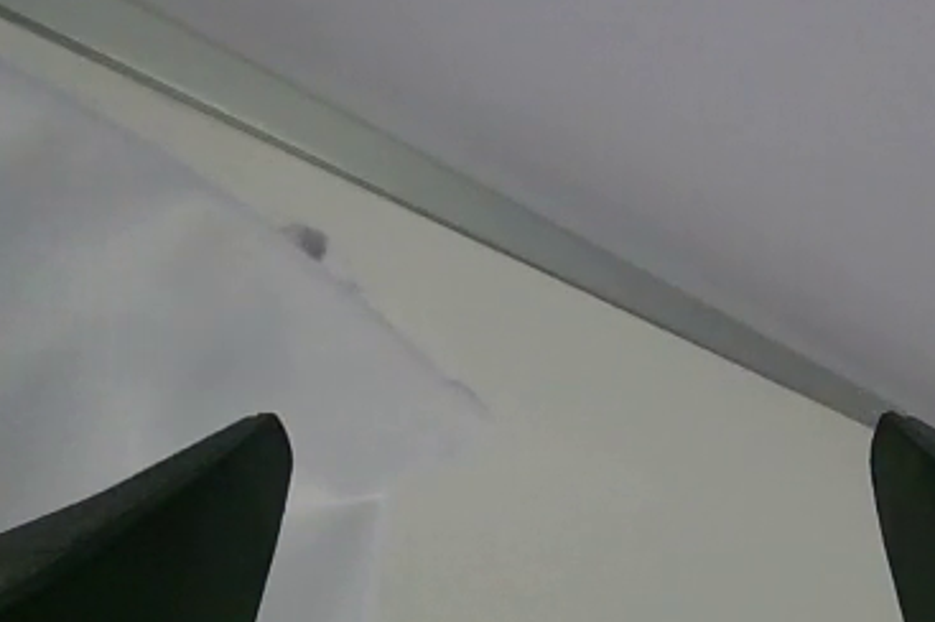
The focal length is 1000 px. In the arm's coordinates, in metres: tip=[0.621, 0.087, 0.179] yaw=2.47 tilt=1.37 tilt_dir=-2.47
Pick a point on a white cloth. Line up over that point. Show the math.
White cloth: at (16, 307)
Going straight down, the gripper lands at: (77, 562)
Offset right in the picture ≈ -0.026 m
Offset up in the picture ≈ 0.062 m
Picture right, in the arm's axes = (cos(yaw), sin(yaw)) = (cos(2.47), sin(2.47)) = (-0.783, 0.622)
Picture up, in the arm's axes = (-sin(yaw), cos(yaw)) = (-0.622, -0.783)
Move = offset right × picture right + offset up × picture up = -0.026 × (-0.783, 0.622) + 0.062 × (-0.622, -0.783) = (-0.018, -0.065) m
Goal = tip + move = (0.621, 0.087) + (-0.018, -0.065) = (0.603, 0.022) m
Distance to move = √((-0.018)² + (-0.065)²) = 0.067 m
Lined up already (within 0.02 m)? 0.067 ≥ 0.02, so no
